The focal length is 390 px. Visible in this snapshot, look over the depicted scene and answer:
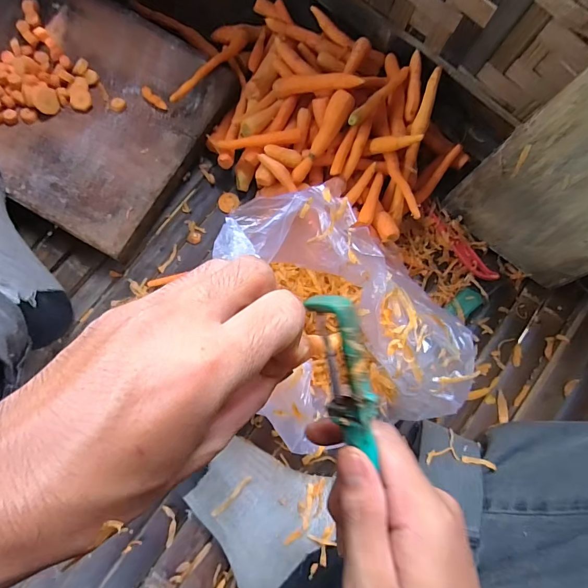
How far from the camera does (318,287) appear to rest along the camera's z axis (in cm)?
38.1

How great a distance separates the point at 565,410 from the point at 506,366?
0.080 meters

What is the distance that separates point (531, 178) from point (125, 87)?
1.341 feet

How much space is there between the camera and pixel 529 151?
0.338 m

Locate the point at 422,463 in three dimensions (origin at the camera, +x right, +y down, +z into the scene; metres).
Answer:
(0.117, 0.153, 0.354)

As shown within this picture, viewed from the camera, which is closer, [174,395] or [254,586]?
[174,395]

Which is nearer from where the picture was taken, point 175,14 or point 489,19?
point 489,19

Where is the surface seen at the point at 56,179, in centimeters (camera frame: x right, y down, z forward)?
(-22.8, -11.0, 37.4)

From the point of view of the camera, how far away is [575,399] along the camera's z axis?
1.424 ft

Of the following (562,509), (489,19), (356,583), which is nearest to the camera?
(356,583)

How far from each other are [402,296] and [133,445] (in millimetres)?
211

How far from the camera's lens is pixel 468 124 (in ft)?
1.424

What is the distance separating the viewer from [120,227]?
1.209ft

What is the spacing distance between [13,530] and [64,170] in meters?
0.358

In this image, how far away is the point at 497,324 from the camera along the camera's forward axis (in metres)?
0.432

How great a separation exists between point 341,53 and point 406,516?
42.8 centimetres

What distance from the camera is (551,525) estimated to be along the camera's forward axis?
0.309 metres

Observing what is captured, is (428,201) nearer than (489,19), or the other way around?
(489,19)

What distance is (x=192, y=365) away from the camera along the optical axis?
4.80 inches

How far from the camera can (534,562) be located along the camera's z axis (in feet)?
1.001

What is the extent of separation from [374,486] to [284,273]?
221 millimetres

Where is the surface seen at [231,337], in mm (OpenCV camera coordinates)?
(-21, 15, 132)

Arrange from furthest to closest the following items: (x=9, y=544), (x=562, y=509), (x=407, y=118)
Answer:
(x=407, y=118), (x=562, y=509), (x=9, y=544)
